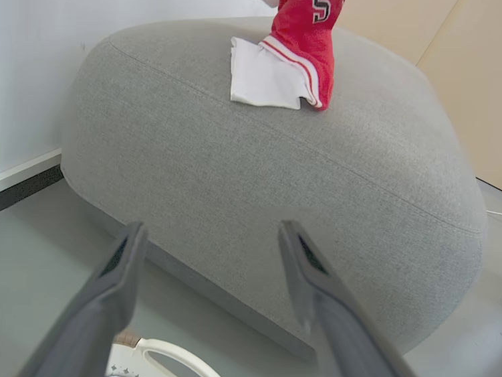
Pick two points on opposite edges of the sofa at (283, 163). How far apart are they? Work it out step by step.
Real span ≈ 52.5 cm
Edges: (99, 42), (470, 287)
Span in pixels = √((470 - 99)² + (287 - 42)²) = 445 px
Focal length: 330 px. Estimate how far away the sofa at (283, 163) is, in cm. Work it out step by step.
Depth = focal length × real span / span in pixels = 330 × 52.5 / 445 = 38.9 cm
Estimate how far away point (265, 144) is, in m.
0.357
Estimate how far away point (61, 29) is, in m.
0.490
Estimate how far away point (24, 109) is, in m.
0.504
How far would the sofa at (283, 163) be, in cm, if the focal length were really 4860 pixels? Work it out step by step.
Depth = focal length × real span / span in pixels = 4860 × 52.5 / 445 = 573.4 cm
